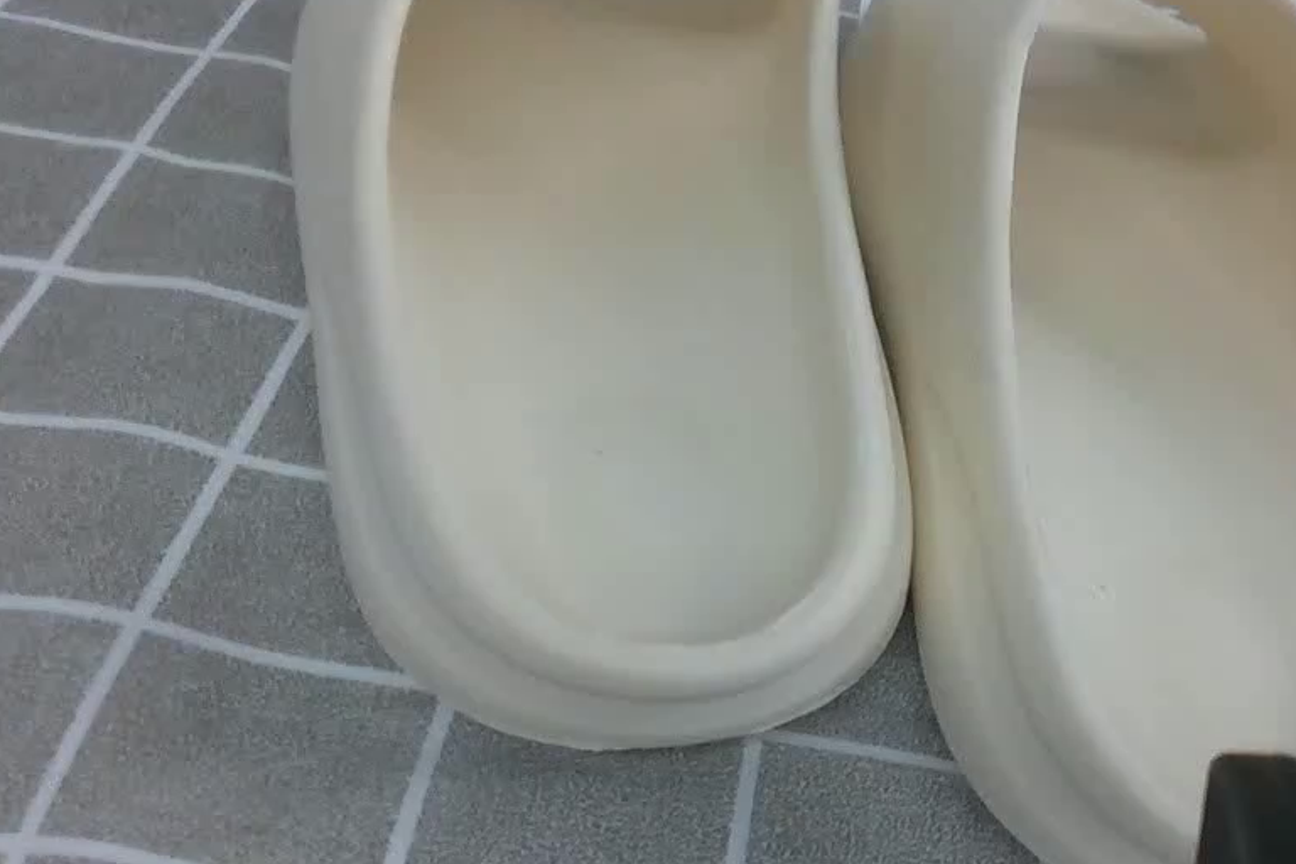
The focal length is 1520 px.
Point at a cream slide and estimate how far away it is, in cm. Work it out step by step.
Pixel: (616, 454)
Opposite edges: (312, 335), (859, 267)
Size in the image = sqrt((859 - 312)^2 + (335 - 267)^2) = 551 px
Physical size ≈ 9.4 cm
Distance from the camera = focal length * physical size / size in the image = 1520 * 9.4 / 551 = 25.9 cm
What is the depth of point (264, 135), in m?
0.332
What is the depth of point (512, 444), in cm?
25.1
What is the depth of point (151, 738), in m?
0.228
